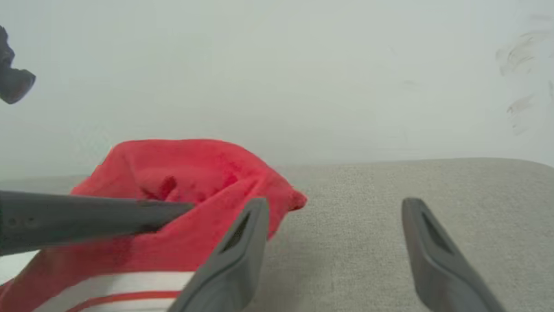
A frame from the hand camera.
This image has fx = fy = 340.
Query: Is the point at [281, 291] more than 17in from where the picture was taken?
Result: no
Query: Identify the one closer to the camera: the point at [398, 255] or the point at [541, 144].
Result: the point at [398, 255]
Query: what is distance of the point at [95, 258] to the camera
Result: approximately 7.3in
Query: What margin of depth does the point at [112, 137] have over the point at [263, 15]?
Result: approximately 4.7in
Query: Now find how far the point at [95, 258] is from the point at [280, 259].
Result: approximately 5.3in
